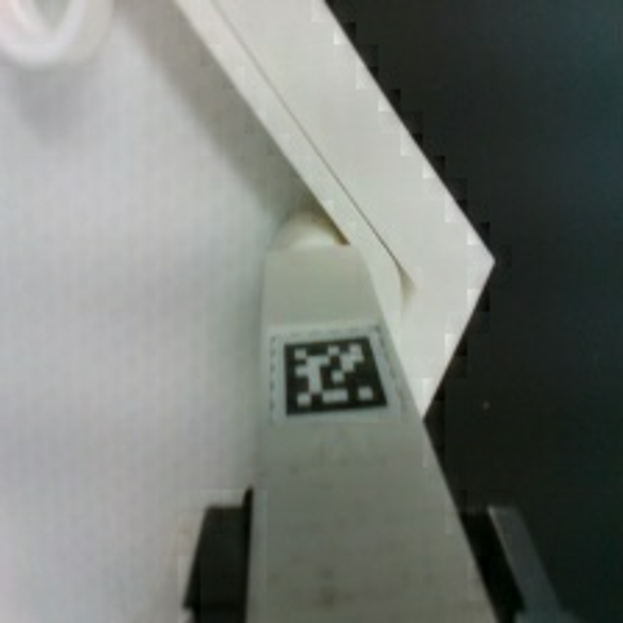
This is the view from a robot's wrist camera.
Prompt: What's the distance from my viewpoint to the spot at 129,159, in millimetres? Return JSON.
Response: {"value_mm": 159}

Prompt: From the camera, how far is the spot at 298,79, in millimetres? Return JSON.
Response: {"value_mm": 136}

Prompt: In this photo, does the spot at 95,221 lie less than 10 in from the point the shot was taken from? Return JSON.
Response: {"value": true}

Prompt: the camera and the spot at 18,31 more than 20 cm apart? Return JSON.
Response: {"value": false}

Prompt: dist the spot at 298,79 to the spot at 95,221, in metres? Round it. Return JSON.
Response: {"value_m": 0.08}

